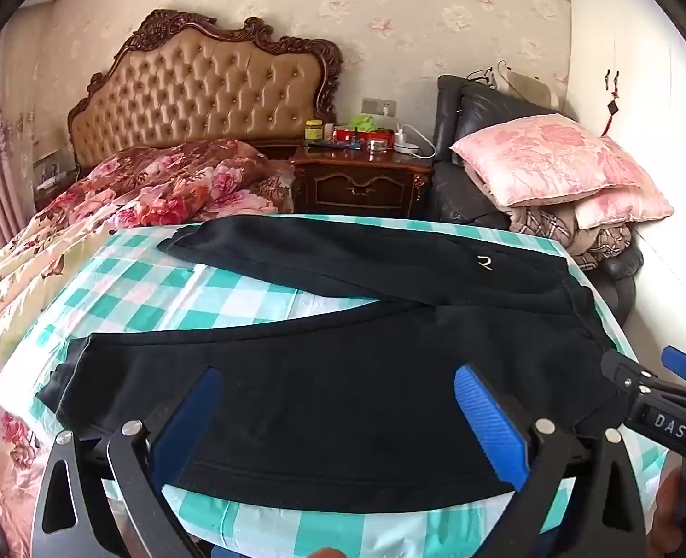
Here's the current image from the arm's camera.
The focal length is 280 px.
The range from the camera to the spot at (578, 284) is 15.8 inches.
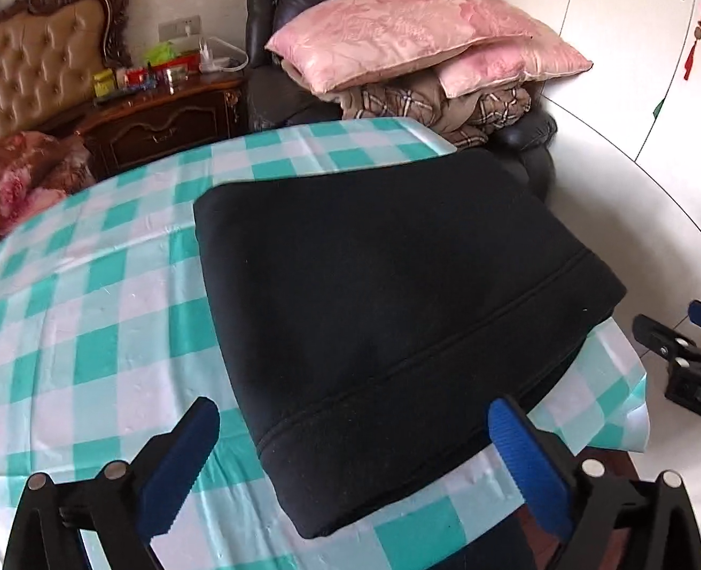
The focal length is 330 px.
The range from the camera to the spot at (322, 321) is 8.0 inches.
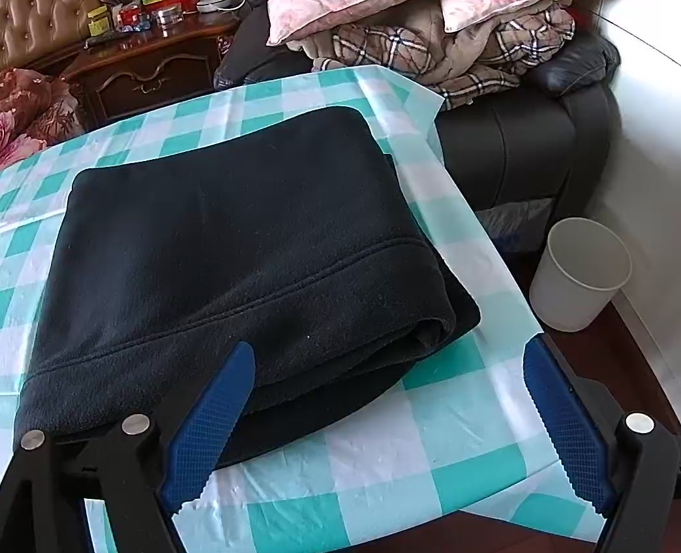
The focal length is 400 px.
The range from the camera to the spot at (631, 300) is 34.6 inches.
